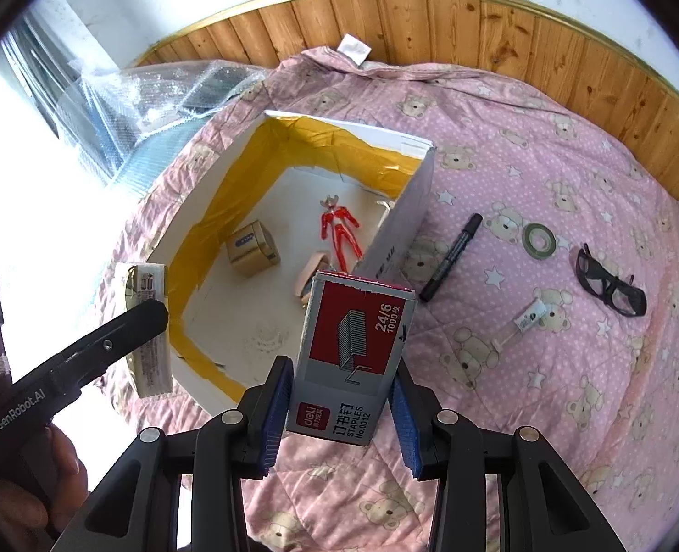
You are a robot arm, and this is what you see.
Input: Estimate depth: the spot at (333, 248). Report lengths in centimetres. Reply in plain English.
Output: Seen from the camera, the spot at (333, 248) lies at a depth of 35.3 cm.
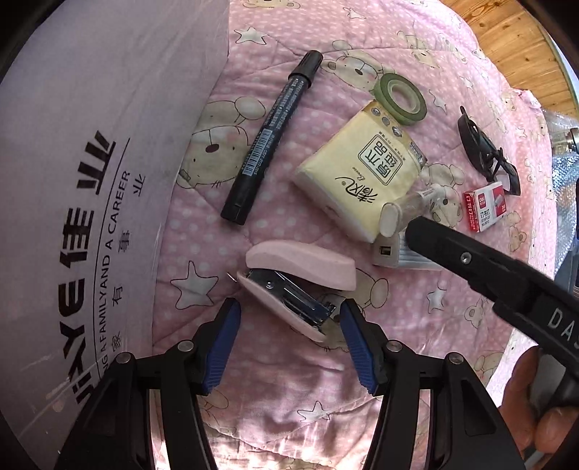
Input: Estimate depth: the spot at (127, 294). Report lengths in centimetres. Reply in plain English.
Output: Seen from the camera, the spot at (127, 294) lies at a depth of 7.9 cm.
